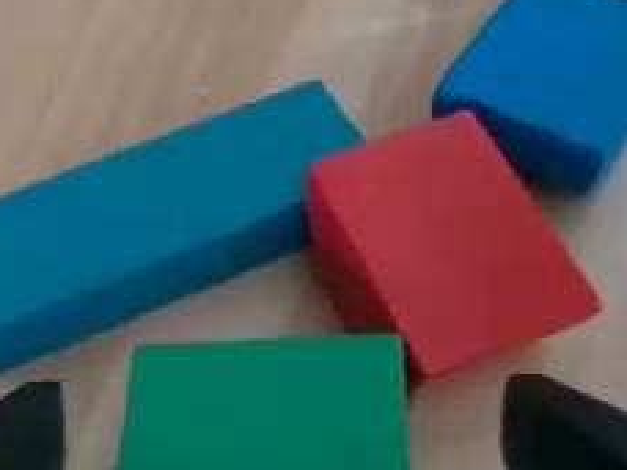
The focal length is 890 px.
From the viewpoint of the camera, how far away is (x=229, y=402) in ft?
0.39

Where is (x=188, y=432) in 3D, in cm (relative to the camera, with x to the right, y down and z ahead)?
(-1.7, 2.6, 11.7)

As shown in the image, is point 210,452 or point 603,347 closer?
point 210,452

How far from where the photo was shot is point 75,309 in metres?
0.14

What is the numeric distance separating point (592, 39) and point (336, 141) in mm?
47

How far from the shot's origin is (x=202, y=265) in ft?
0.47

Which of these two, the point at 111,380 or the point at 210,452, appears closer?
the point at 210,452

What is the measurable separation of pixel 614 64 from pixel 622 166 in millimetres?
23

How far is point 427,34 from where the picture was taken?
190 mm

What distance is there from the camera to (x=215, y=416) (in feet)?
0.39

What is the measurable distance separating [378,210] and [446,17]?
7.1 cm

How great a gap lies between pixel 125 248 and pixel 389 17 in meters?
0.09

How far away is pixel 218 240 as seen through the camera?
14.2 cm

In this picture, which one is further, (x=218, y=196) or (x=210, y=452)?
(x=218, y=196)

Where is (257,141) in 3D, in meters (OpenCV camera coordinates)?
(-0.010, -0.016, 0.152)

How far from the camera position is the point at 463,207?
0.14m

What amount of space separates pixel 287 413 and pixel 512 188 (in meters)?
0.05

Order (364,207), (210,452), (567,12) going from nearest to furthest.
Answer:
(210,452), (364,207), (567,12)

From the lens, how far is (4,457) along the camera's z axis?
0.08 m

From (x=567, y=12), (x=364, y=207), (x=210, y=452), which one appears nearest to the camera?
(x=210, y=452)

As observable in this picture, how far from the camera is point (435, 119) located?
147mm

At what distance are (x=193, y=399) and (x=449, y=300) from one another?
0.129 feet

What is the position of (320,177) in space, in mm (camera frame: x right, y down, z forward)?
(1, -9, 140)
